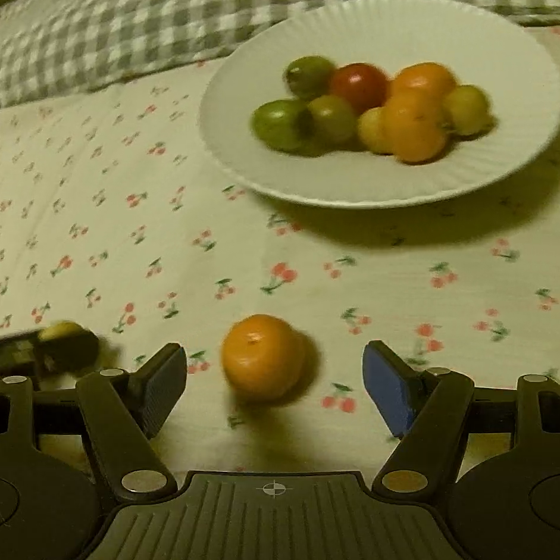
<question>Measured against the white plate at x=501, y=30, does the orange fruit at x=263, y=357 sit left or right in the frame?</question>
<answer>left</answer>
<question>Is the orange fruit at x=263, y=357 wider than 60 mm in width? True or false?</question>
<answer>false</answer>
<question>Where is the white plate at x=501, y=30 vertically in the frame compared to the orange fruit at x=263, y=357, up or down?</question>
<answer>up</answer>
